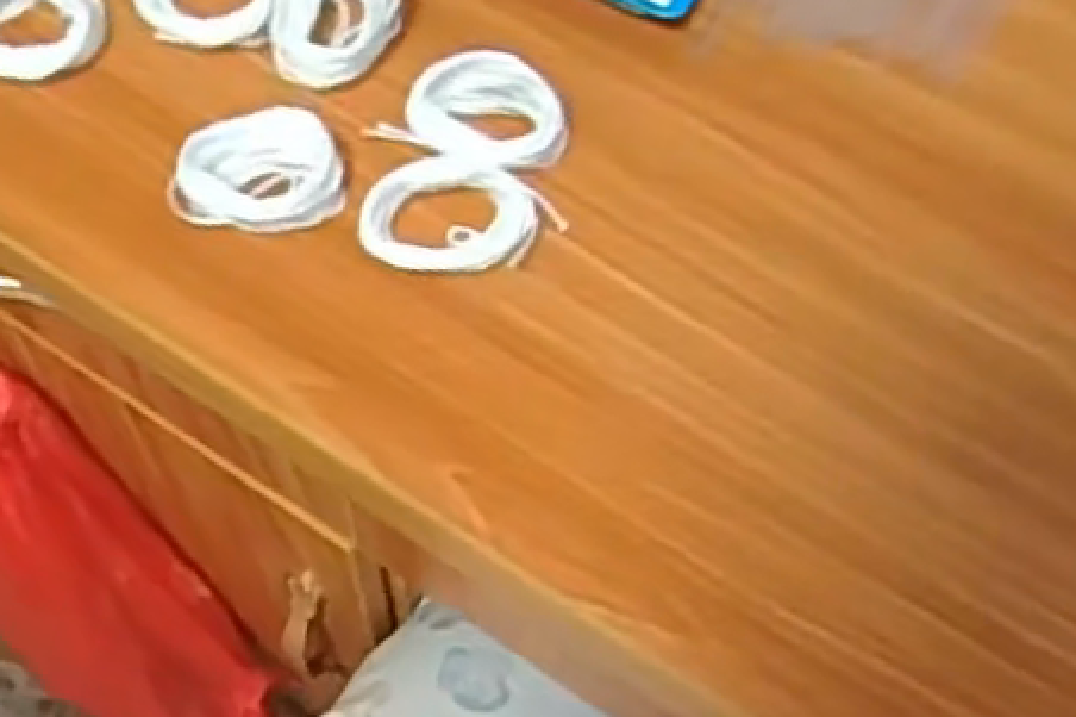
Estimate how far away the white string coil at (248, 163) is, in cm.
31.6
